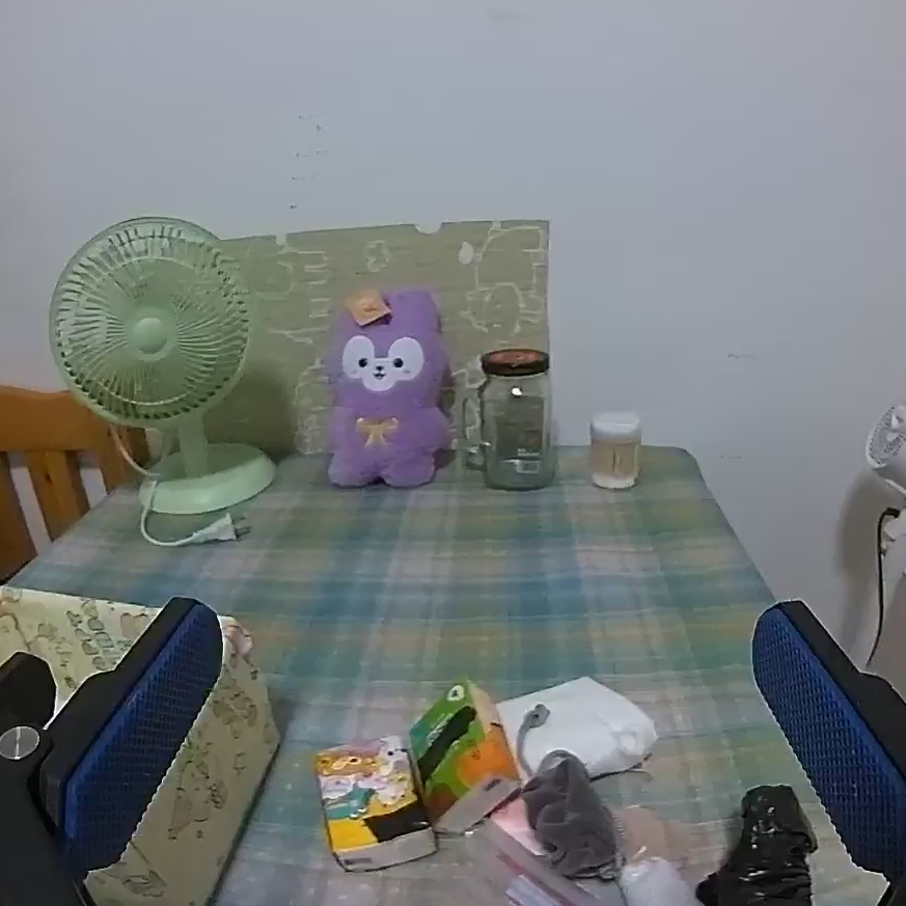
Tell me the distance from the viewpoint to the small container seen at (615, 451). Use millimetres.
664 mm
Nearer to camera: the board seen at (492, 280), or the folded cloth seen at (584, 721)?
The folded cloth
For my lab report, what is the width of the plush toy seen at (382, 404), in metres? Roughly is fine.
0.14 m
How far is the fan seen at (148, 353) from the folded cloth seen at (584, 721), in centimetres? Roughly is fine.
49 cm
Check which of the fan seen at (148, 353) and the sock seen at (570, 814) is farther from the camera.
The fan
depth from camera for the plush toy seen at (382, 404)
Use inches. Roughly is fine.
27 in
